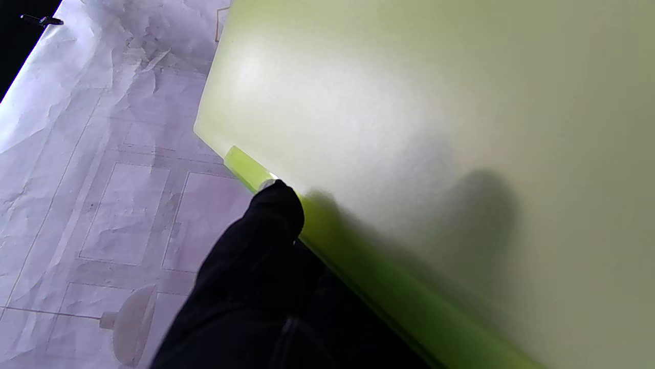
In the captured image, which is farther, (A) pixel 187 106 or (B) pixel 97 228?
(A) pixel 187 106

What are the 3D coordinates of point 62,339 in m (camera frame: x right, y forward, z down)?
(-0.485, 0.514, 0.267)

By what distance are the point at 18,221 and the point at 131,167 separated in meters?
0.247

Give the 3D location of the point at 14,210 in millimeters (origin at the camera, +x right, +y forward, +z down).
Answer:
(-666, 593, 31)

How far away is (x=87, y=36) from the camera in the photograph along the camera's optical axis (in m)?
0.765

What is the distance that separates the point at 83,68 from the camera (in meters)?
0.725

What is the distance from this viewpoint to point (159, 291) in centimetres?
56.0

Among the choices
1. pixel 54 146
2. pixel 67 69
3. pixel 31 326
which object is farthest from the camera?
pixel 67 69

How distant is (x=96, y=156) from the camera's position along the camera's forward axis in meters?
0.644

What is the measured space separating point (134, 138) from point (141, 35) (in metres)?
0.330

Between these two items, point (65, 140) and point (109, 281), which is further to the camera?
point (65, 140)

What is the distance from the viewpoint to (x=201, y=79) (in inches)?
29.20

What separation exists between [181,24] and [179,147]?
1.321 ft

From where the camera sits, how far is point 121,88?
2.331 ft

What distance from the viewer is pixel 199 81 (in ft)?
2.428

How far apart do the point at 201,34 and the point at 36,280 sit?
71.0 centimetres

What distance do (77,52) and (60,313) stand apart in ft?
2.194

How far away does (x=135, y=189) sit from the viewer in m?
0.626

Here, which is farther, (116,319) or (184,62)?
(184,62)

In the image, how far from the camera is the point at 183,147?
67.1 cm

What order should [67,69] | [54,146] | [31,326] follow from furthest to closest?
1. [67,69]
2. [54,146]
3. [31,326]

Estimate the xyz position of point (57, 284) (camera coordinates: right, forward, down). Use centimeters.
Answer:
(-52.4, 54.5, 17.5)

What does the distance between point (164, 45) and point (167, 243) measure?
0.553 meters
